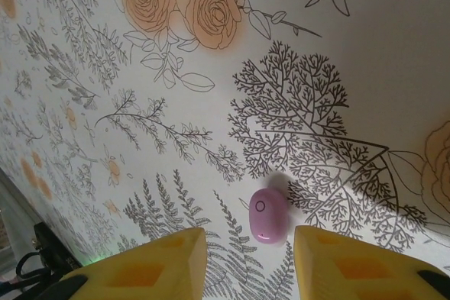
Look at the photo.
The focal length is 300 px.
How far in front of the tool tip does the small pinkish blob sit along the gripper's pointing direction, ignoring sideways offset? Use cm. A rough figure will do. Approx. 2 cm
